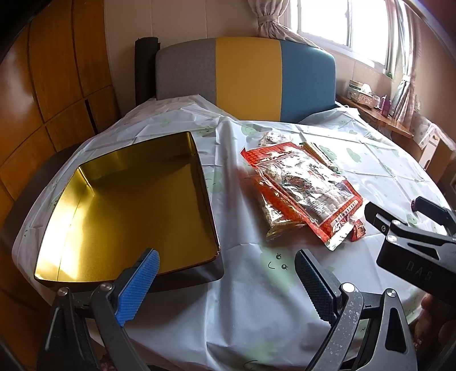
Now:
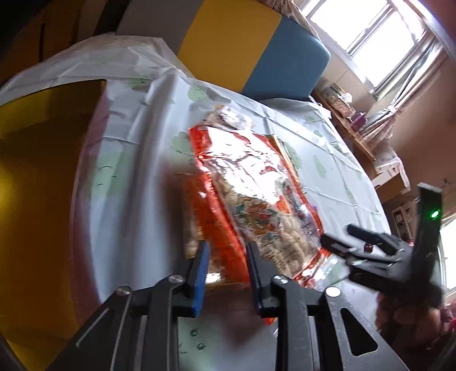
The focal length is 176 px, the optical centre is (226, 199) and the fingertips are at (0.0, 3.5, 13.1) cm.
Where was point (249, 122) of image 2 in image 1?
[288, 137]
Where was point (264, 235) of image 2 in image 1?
[304, 192]
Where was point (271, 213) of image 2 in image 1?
[304, 180]
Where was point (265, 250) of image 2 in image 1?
[307, 199]
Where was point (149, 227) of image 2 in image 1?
[243, 203]
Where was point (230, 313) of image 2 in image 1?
[295, 243]
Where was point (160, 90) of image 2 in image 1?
[223, 133]
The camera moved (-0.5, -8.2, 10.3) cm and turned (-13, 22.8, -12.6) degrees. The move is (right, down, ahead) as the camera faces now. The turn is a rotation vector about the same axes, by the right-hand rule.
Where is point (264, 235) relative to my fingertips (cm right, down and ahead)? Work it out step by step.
Match in image 1: (304, 192)
Lens distortion: small
With the camera's turn undone = (304, 192) rotated by (13, -22.8, 12.6) degrees = (235, 162)
Shift in y = 162 - 235 = -73 px
Pixels from centre = 162 - 199 = -37 px
Depth = (focal length · move down - pixels from centre · move ahead) / shift = (176 · (-8.2) - (-37) · 10.3) / (-73) = (-1443.2 - (-381.1)) / (-73) = -1062.1 / (-73) = 14.5 cm
Right of the camera ≈ 3.2 cm
Down from the camera ≈ 3.1 cm
From the fingertips = (right, down, depth) - fingertips = (3.2, 3.1, 14.5) - (0.0, 3.5, 13.1) = (3.2, -0.4, 1.4) cm
Between the fingers? maybe
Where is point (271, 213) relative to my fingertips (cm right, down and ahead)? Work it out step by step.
Match in image 1: (304, 180)
Lens distortion: small
With the camera's turn undone = (304, 180) rotated by (13, -22.8, 12.6) degrees = (238, 151)
Shift in y = 151 - 213 = -62 px
Pixels from centre = 151 - 199 = -48 px
Depth = (focal length · move down - pixels from centre · move ahead) / shift = (176 · (-8.2) - (-48) · 10.3) / (-62) = (-1443.2 - (-494.4)) / (-62) = -948.8 / (-62) = 15.3 cm
Right of the camera ≈ 4.1 cm
Down from the camera ≈ 1.3 cm
From the fingertips = (right, down, depth) - fingertips = (4.1, 1.3, 15.3) - (0.0, 3.5, 13.1) = (4.1, -2.2, 2.2) cm
Between the fingers? no
